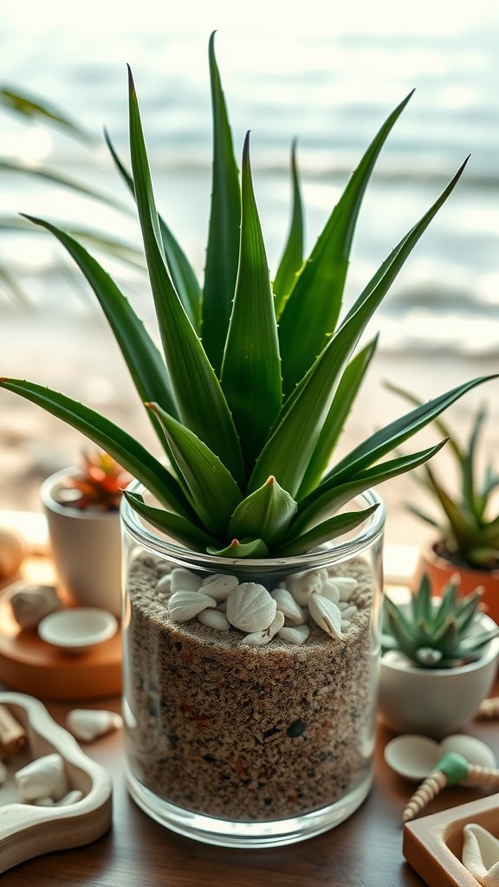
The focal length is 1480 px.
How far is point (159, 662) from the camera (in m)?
0.70
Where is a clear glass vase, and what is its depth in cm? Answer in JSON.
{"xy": [249, 698], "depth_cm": 68.0}
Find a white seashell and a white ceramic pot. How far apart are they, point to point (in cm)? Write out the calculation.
White seashell: pixel (93, 723), depth: about 81.0 cm
White ceramic pot: pixel (84, 548), depth: about 88.3 cm
Difference across the image: about 9.1 cm
Depth difference = 88.3 - 81.0 = 7.3 cm
Total distance = sqrt(difference across the image^2 + depth difference^2) = sqrt(9.1^2 + 7.3^2) = 11.7 cm
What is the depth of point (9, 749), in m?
0.80
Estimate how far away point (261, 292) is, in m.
0.67
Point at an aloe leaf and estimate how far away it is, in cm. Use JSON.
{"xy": [179, 327], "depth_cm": 66.7}
